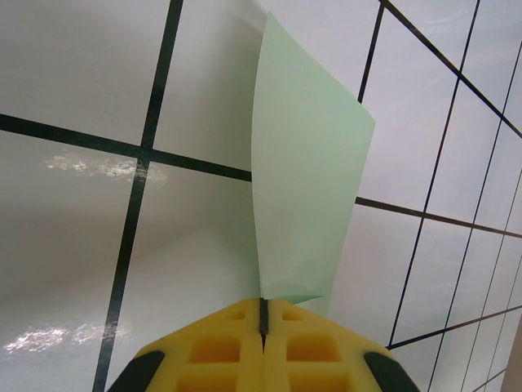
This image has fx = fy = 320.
- fingertip-to-pale green sheet at column 306, row 163 distance (mm): 77
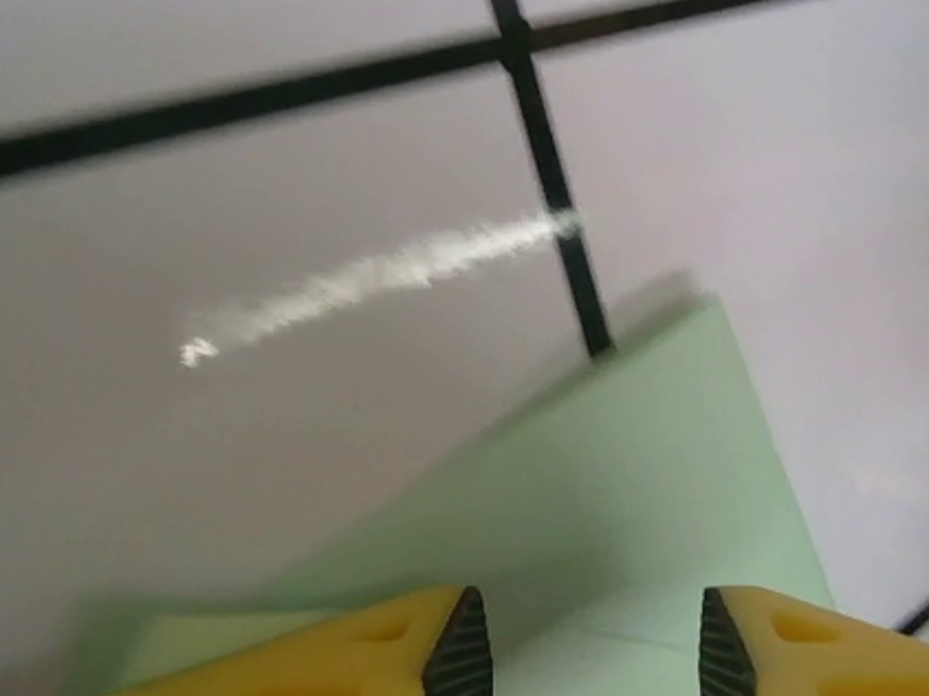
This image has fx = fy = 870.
- fingertip-to-green paper at column 626, row 503 distance (mm): 17
